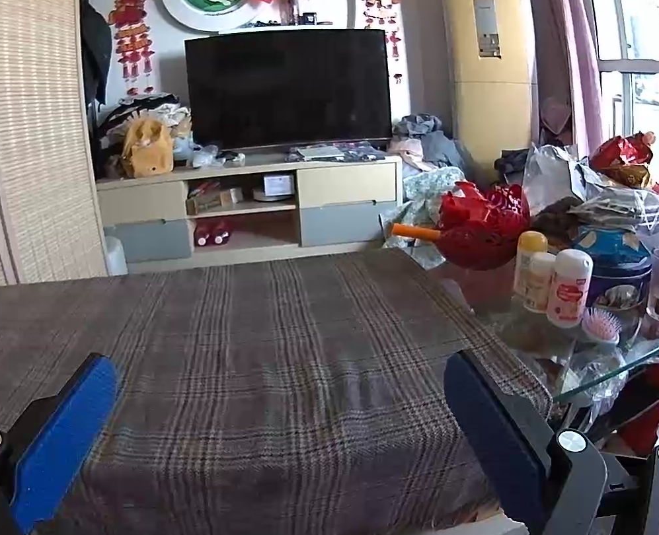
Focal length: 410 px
Depth reading at the spot at pixel column 14, row 413 (metres)? Tell me briefly.
Roughly 0.4 m.
what's the real distance the spot at pixel column 503, row 461 to the spot at pixel column 398, row 114
I need it in metres. Answer in a sentence.
I'd say 2.4 m.
Camera distance of the spot at pixel column 348, row 195 (metres)? Answer in a sentence.
The depth is 1.8 m.
So how far is the spot at pixel column 348, row 195 from the spot at pixel column 348, row 37 (metres)? Answer in a sentence.
I'd say 0.9 m.
Is the spot at pixel column 398, row 114 nearer to the point the photo was taken from than the spot at pixel column 348, row 37?
no
